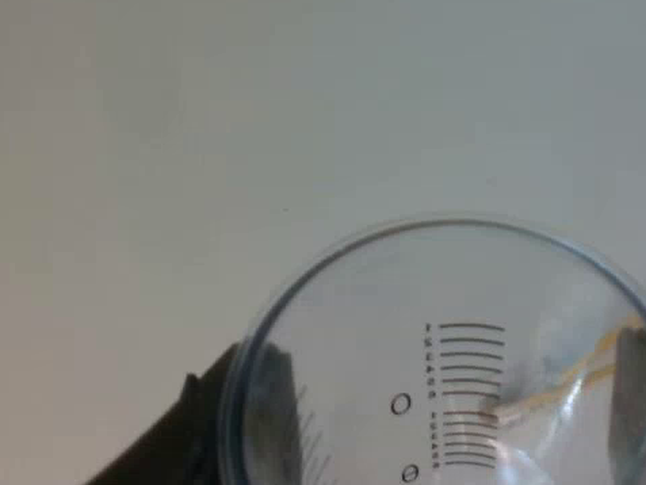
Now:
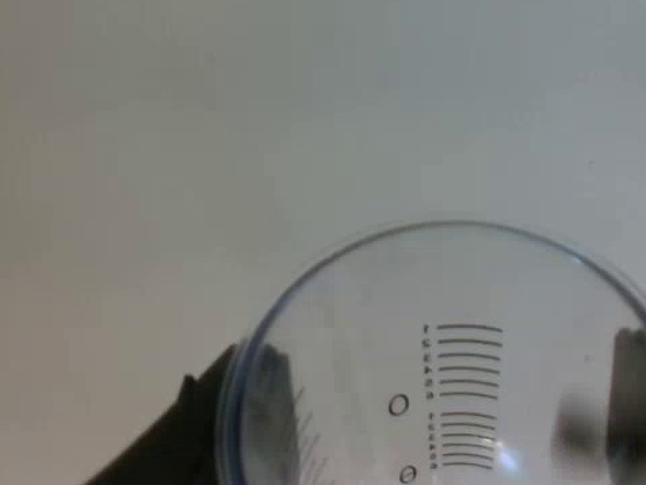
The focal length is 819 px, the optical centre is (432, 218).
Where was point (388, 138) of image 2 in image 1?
[306, 87]
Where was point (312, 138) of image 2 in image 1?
[231, 56]
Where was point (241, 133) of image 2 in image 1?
[162, 21]
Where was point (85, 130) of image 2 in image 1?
out of view
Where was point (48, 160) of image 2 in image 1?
out of view
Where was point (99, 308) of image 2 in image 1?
out of view
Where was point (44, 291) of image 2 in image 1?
out of view
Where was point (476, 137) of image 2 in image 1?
[389, 120]
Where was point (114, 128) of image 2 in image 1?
out of view
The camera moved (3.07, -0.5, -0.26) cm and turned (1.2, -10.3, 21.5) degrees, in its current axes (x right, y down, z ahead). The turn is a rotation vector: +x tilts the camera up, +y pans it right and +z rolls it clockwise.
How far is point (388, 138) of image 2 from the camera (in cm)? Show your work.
Same point in image 1: (306, 87)
Lens distortion: small
With the camera's turn undone = (306, 87) rotated by (-1.2, 10.3, -21.5) degrees = (416, 133)
Shift in x = 416 - 388 = 28 px
Pixels from centre = 416 - 432 = -16 px
Depth = (focal length * move right - pixels from centre * move ahead) / shift = (819 * 3.07 - (-16) * (-0.26)) / 28 = (2514.33 - 4.16) / 28 = 2510.17 / 28 = 89.6 cm
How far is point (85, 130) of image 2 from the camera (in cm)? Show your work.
Same point in image 1: out of view, so can't triangulate
Depth ≈ 84.4 cm
